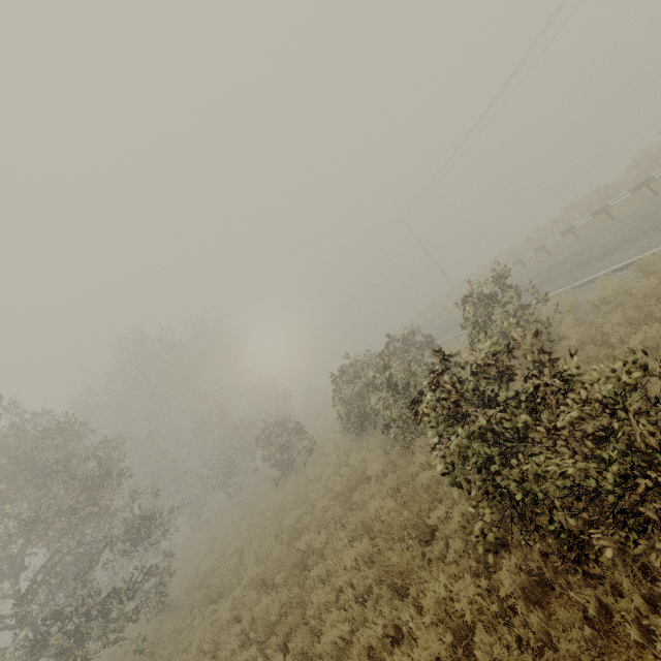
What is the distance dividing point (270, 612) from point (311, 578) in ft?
3.90

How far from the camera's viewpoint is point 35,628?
11.5 metres

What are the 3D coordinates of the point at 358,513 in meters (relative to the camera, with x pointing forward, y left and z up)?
(9.10, -0.78, -5.05)

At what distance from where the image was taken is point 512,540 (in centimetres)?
492

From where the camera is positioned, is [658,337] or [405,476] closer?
[658,337]

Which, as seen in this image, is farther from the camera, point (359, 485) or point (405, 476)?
point (359, 485)

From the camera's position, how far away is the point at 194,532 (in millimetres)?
26641

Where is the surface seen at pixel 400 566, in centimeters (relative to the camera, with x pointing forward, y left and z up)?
(581, -123, -415)

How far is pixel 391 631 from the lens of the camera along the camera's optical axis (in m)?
5.21

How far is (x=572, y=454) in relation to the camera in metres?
3.59

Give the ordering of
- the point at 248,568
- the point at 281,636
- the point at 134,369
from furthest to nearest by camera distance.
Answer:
the point at 134,369 → the point at 248,568 → the point at 281,636

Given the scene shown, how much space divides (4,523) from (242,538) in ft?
29.0

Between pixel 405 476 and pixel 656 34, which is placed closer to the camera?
pixel 405 476

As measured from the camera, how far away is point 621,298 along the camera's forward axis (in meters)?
8.88

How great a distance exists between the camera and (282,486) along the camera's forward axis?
18.7 m

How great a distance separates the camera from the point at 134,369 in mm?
27484

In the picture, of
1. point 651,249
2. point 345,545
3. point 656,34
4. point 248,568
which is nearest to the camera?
point 345,545

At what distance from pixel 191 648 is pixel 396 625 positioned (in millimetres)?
7336

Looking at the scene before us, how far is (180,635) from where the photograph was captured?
10.7m

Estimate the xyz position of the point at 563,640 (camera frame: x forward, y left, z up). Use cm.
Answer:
(324, -228, -304)

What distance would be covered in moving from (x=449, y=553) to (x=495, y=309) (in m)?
7.19

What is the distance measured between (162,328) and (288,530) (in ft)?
71.3
